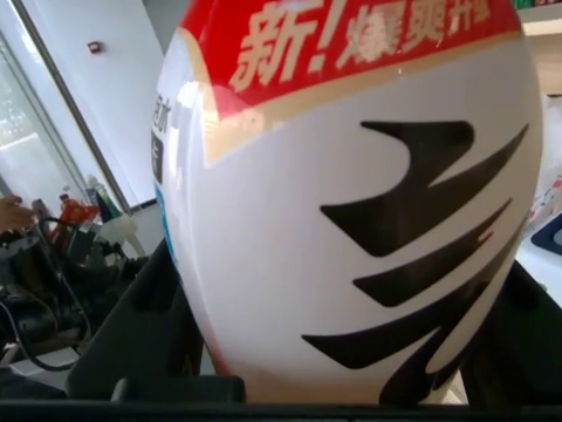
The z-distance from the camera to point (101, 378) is 6.6 centimetres.
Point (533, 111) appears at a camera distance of 5.9 centimetres.
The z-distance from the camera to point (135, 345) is 7.2 centimetres.
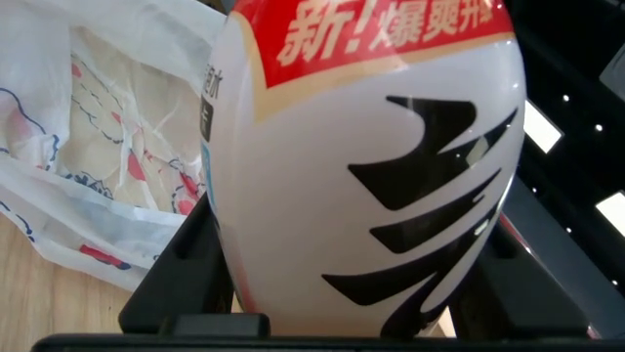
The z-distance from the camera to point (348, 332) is 7.6 centimetres.
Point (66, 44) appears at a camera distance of 26.2 centimetres.
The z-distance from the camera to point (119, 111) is 29.4 centimetres.
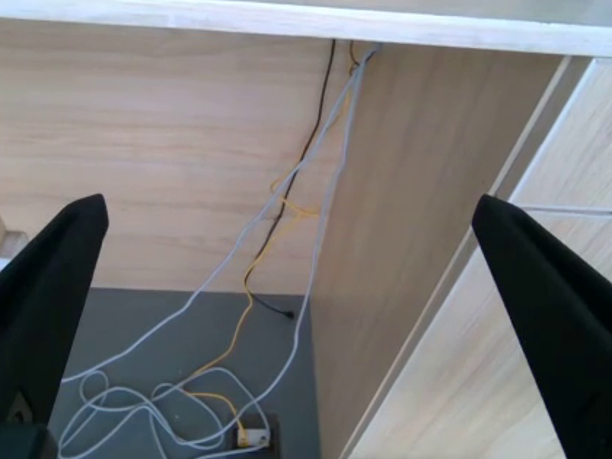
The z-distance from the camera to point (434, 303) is 51.7 centimetres.
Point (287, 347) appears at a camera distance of 118.9 centimetres.
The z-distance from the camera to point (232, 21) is 26.3 centimetres.
